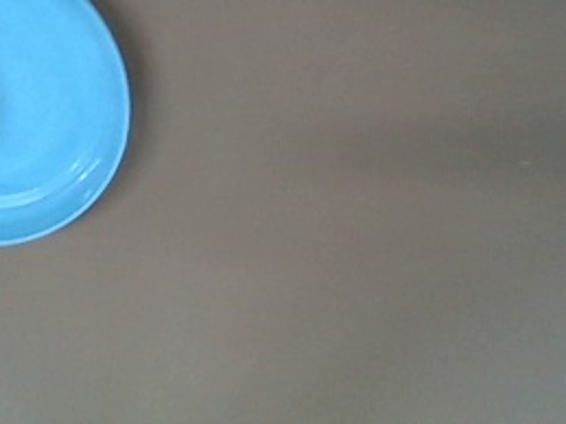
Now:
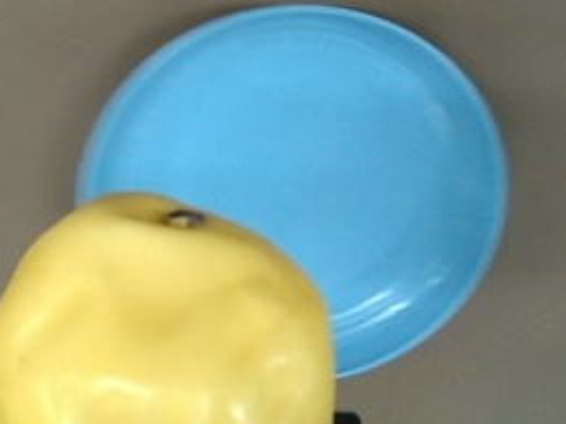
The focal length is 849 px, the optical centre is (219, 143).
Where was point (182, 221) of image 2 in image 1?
moved
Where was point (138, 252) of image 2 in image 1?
moved
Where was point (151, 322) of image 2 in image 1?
moved
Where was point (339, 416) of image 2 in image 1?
on the gripper
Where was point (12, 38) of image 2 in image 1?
out of view
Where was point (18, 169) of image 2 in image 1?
out of view
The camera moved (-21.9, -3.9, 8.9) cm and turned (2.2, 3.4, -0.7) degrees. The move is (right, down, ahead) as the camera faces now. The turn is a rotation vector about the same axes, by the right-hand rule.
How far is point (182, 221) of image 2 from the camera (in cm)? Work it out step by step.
In image 1: it moved, so can't triangulate
Depth by eye ≈ 13.6 cm
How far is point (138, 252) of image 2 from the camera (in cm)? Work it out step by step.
In image 1: it moved, so can't triangulate
Depth by eye ≈ 12.9 cm
